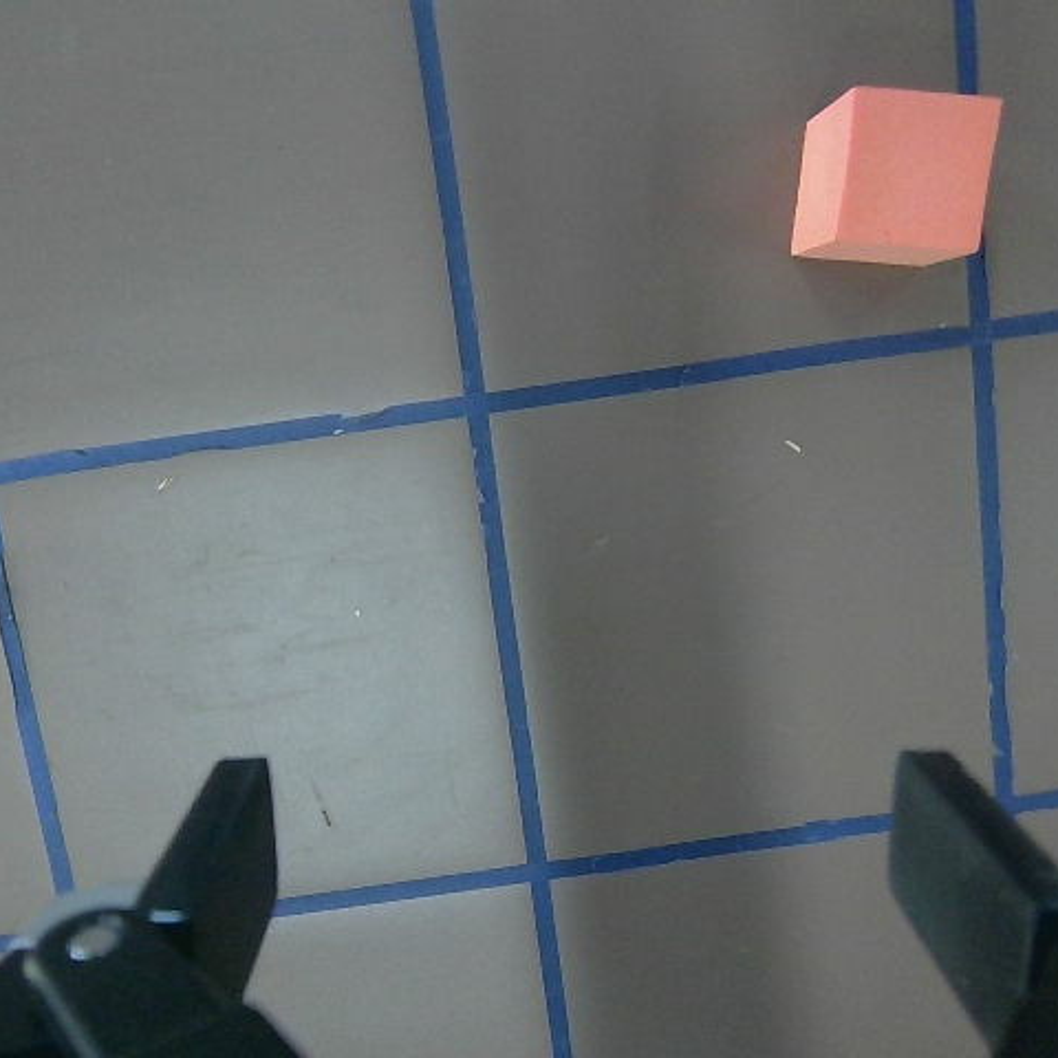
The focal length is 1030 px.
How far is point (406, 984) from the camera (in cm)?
53.4
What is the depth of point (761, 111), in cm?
46.9
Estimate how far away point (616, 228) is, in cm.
47.6
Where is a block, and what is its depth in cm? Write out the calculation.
Position in the image: (898, 159)
Edge pixels: (803, 168), (985, 185)
Size in the image = √((985 − 803)² + (185 − 168)²) = 183 px
Actual size ≈ 7.7 cm
Depth = focal length × actual size ÷ size in the image = 1030 × 7.7 ÷ 183 = 43.3 cm
